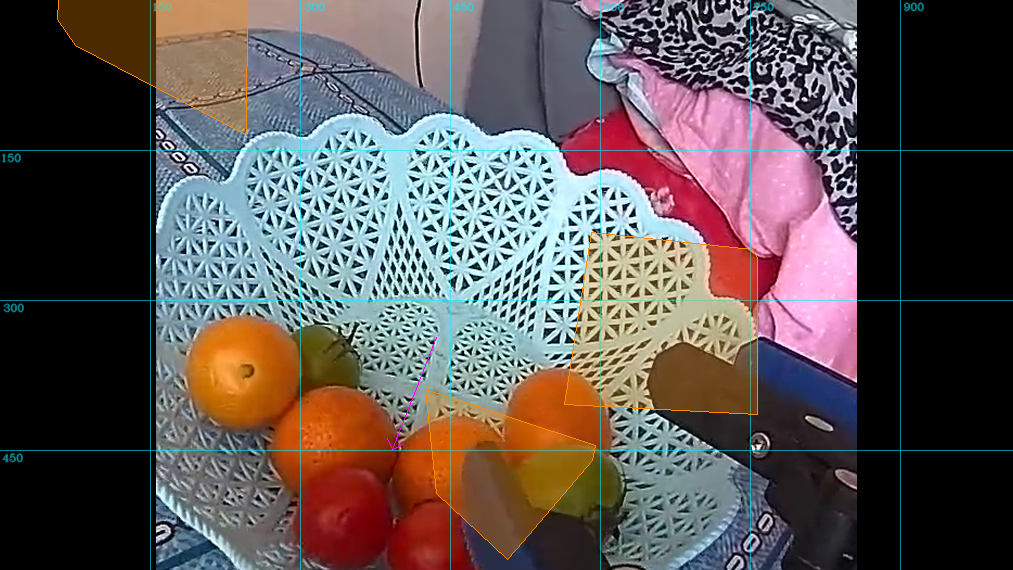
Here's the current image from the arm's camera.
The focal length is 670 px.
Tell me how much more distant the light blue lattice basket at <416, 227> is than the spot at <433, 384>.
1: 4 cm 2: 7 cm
1: 4 cm
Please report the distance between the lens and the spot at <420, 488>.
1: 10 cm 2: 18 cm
2: 18 cm
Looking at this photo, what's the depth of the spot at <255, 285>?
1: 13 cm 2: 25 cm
2: 25 cm
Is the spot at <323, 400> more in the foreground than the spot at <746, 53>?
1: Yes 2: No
1: Yes
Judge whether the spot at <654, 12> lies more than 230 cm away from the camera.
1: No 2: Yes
1: No
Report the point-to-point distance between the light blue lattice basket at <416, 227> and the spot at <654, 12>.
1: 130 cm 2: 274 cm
1: 130 cm
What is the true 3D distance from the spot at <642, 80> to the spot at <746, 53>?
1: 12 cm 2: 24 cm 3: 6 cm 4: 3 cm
2: 24 cm
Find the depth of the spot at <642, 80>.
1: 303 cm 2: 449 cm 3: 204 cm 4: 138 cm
4: 138 cm
